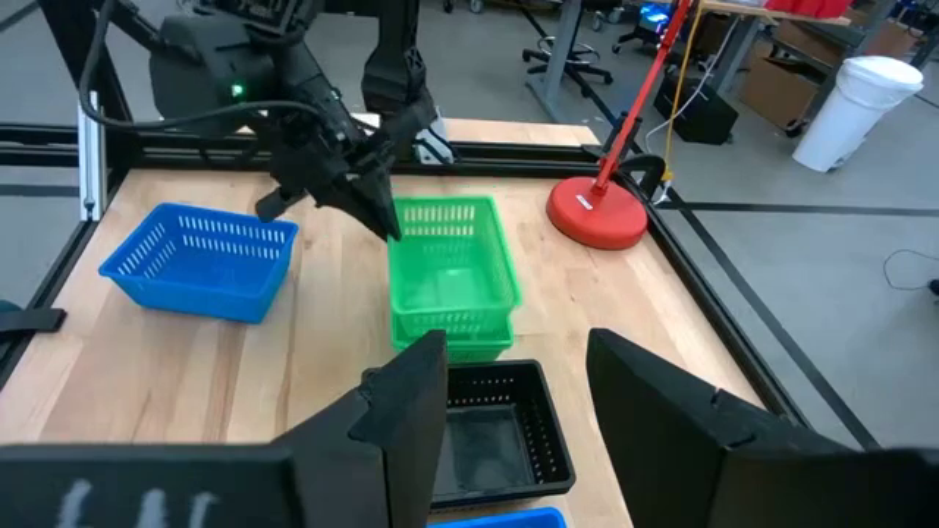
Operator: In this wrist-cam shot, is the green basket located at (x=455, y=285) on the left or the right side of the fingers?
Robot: Hmm, left.
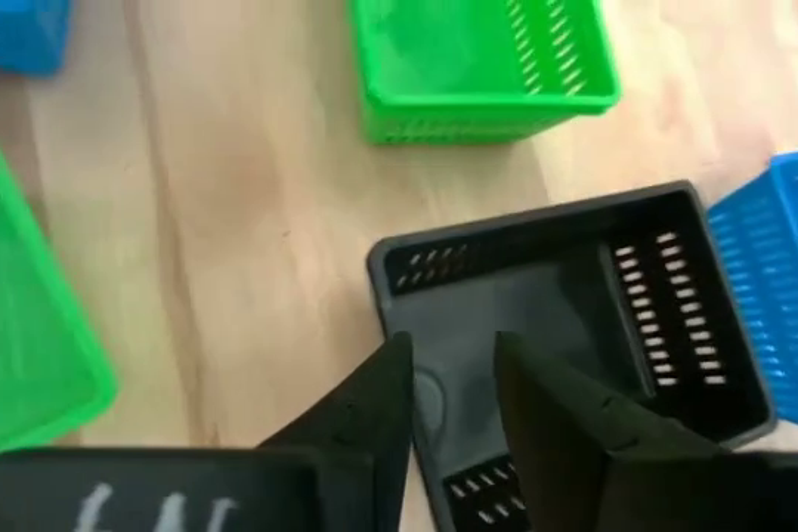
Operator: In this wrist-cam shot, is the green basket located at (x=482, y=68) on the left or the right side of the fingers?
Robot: Hmm, right.
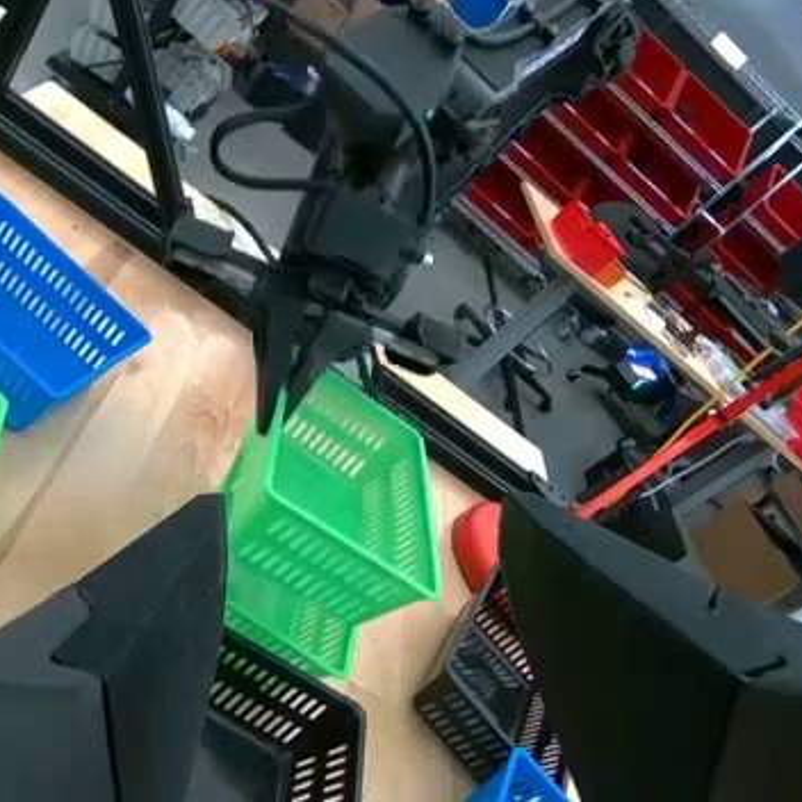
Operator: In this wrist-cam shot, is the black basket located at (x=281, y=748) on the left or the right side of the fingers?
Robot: Hmm, left.
